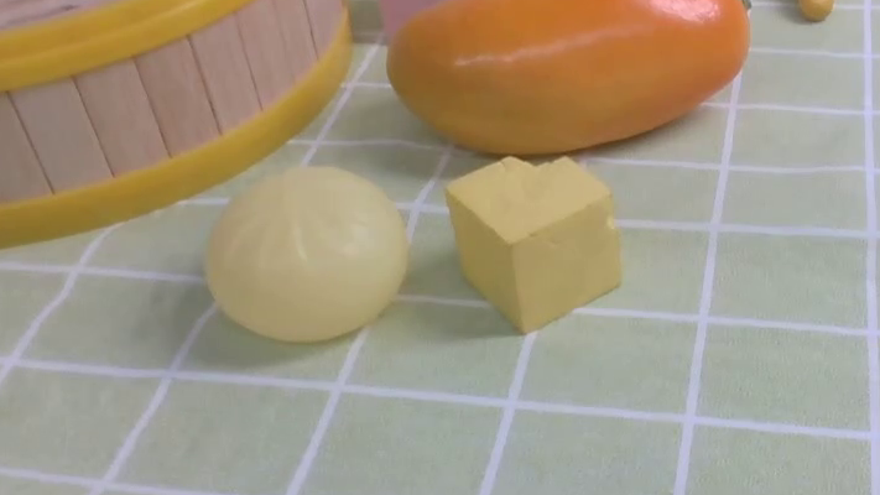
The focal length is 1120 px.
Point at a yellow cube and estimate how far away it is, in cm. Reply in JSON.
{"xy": [530, 208], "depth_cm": 31.5}
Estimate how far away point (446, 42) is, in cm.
36.9
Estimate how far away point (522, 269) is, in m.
0.312
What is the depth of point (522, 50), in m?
0.364
